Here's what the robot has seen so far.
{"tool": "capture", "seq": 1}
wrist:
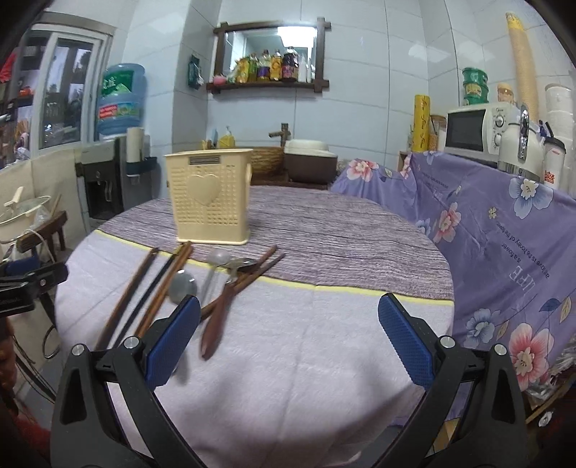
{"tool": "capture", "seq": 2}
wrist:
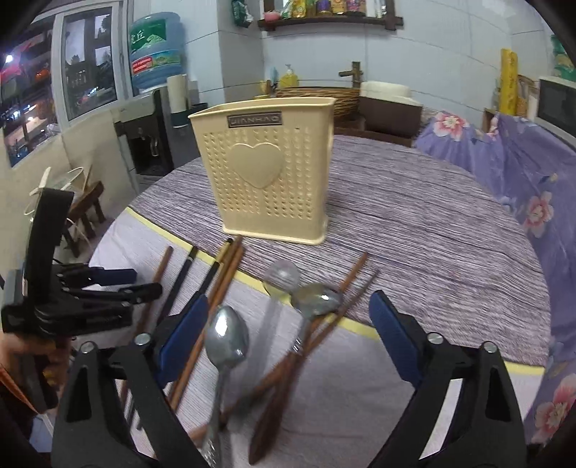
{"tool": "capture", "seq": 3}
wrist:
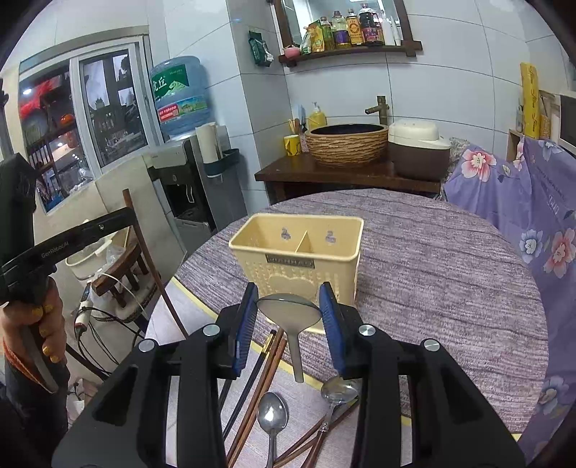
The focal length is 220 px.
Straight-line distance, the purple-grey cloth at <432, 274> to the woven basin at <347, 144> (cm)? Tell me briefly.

My estimate is 59.0 cm.

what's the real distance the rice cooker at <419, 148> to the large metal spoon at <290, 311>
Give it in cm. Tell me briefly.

Close to 69.4 cm.

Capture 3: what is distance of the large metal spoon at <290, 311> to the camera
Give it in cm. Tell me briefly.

About 12.1 cm.

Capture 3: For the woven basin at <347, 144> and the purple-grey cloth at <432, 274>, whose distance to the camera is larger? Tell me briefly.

The farther one is the woven basin.

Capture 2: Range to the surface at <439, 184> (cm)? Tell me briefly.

The camera is 35.5 cm from the surface at <439, 184>.

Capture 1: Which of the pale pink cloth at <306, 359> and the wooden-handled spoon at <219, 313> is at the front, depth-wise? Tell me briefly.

The pale pink cloth sits closer.

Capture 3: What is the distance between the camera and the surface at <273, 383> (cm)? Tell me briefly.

Looks like 23.8 cm.

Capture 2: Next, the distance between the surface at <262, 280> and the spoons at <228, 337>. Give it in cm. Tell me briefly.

That's roughly 7.3 cm.

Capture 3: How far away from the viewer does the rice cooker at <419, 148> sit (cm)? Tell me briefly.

Somewhere near 57.9 cm.

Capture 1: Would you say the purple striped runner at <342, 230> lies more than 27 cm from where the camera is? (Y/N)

Y

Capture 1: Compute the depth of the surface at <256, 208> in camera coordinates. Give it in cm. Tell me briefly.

Looks like 55.9 cm.

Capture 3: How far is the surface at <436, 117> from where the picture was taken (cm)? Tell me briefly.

Close to 83.0 cm.

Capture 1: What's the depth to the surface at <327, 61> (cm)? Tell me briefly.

Depth: 107.4 cm.

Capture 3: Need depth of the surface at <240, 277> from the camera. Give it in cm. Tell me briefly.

It's 42.4 cm away.

